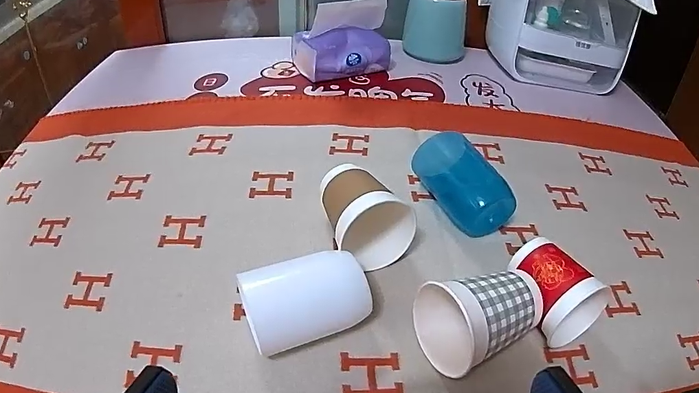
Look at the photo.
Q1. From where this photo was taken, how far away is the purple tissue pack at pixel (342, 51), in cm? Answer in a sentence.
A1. Along the camera's viewing axis, the purple tissue pack at pixel (342, 51) is 59.5 cm out.

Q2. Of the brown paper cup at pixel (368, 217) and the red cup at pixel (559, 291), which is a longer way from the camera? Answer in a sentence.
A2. Comparing how far the brown paper cup at pixel (368, 217) and the red cup at pixel (559, 291) are from the camera, the farther is the brown paper cup.

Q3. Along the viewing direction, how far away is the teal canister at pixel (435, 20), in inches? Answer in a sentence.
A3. The depth of the teal canister at pixel (435, 20) is 24.7 in.

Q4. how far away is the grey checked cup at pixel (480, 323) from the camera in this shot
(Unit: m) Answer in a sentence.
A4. Looking through the camera, the grey checked cup at pixel (480, 323) is about 0.274 m away.

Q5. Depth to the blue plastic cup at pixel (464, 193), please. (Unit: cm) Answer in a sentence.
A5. The blue plastic cup at pixel (464, 193) sits 39.4 cm from the camera.

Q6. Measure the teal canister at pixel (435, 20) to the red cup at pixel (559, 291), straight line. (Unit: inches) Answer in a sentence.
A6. The teal canister at pixel (435, 20) and the red cup at pixel (559, 291) sit about 21.0 in from each other.

